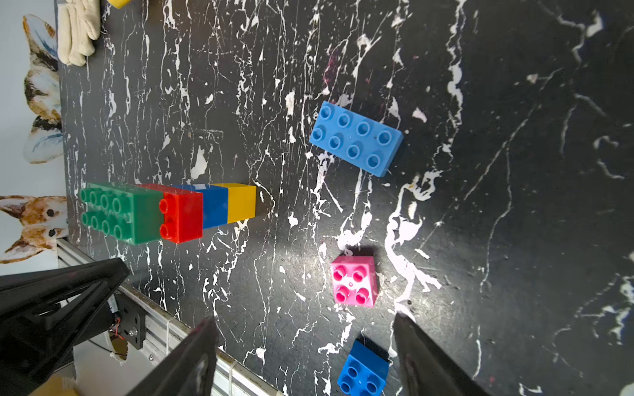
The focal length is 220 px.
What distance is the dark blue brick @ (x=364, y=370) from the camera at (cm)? About 17.5 centimetres from the camera.
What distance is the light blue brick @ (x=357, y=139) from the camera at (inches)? Estimated at 6.3 inches.
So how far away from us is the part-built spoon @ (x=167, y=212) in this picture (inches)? Maybe 5.8 inches.
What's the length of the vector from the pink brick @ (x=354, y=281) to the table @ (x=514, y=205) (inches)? It comes to 4.5 inches.
